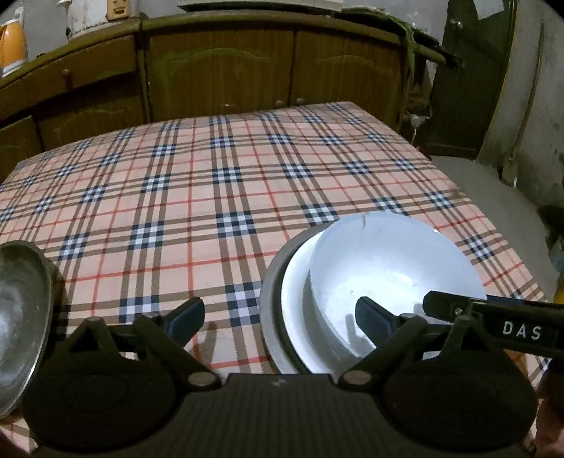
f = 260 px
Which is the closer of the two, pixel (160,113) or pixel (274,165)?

pixel (274,165)

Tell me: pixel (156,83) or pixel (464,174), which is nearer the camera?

pixel (156,83)

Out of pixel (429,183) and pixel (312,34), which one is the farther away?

pixel (312,34)

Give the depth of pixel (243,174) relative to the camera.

34.9 cm

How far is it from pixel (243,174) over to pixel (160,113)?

42.5 cm

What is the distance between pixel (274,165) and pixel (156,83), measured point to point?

43.9 cm

